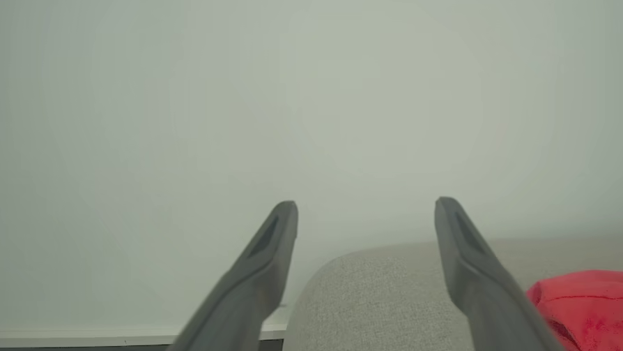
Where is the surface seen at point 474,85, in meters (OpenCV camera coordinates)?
(0.219, -0.122, 0.438)

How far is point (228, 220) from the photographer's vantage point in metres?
0.541

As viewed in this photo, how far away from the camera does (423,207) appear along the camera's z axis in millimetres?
529

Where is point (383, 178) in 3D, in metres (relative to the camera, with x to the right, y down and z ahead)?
(0.107, 0.004, 0.506)

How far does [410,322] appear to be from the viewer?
0.280 metres

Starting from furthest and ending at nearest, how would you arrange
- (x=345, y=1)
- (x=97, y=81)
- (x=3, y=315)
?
1. (x=3, y=315)
2. (x=97, y=81)
3. (x=345, y=1)

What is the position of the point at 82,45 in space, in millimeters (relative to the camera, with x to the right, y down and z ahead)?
(-263, -150, 431)

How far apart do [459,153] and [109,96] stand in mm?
471

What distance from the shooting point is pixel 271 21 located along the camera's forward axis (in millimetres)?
414

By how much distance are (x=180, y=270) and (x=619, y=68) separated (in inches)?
28.52

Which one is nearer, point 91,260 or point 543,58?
point 543,58

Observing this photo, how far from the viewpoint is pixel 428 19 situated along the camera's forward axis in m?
0.404

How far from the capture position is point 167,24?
419mm

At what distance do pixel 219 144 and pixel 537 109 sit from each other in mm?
448

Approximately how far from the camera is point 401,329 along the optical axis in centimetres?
27.5

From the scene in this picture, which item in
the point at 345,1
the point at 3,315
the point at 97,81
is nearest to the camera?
the point at 345,1

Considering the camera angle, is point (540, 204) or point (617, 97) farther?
point (540, 204)

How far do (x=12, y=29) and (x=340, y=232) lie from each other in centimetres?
47.9

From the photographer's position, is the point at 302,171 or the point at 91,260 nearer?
the point at 302,171

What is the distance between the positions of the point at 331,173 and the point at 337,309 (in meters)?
0.225

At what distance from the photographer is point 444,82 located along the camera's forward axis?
438 millimetres

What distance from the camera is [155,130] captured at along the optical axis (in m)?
0.478

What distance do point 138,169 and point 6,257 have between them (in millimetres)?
270
